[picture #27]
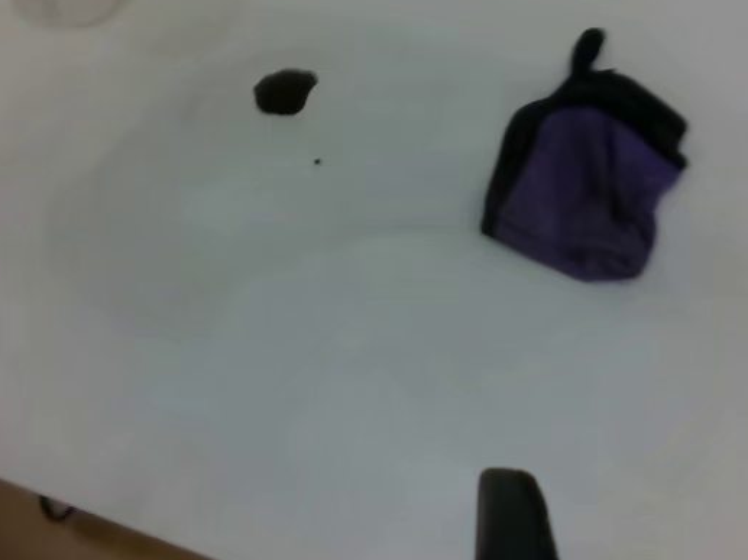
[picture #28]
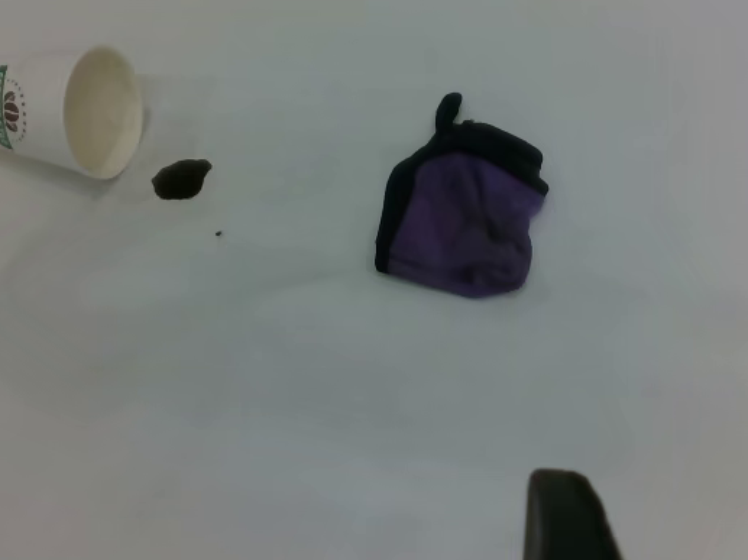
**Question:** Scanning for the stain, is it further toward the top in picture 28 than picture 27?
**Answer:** no

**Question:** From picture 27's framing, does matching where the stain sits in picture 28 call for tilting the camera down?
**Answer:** no

